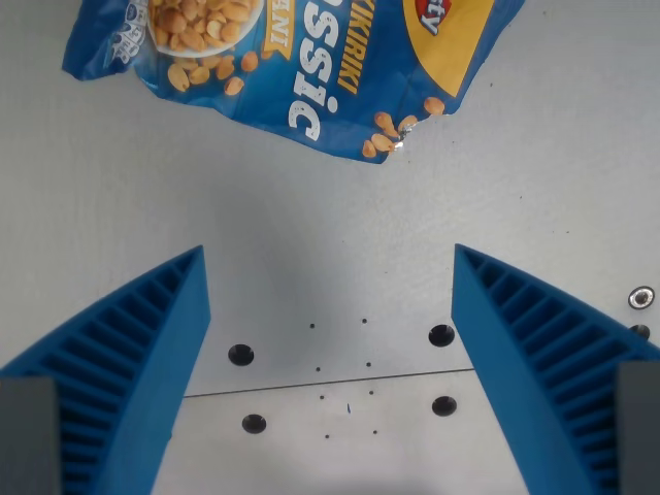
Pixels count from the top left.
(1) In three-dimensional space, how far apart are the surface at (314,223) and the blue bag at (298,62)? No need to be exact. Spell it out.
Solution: one hundred two millimetres
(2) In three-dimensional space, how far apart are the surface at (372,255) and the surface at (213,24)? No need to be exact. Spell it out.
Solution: one hundred sixty-eight millimetres
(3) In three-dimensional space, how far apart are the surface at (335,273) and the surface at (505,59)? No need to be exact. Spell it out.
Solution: one hundred sixty-six millimetres
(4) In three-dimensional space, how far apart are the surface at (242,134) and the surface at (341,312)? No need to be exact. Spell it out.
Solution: one hundred thirty-seven millimetres
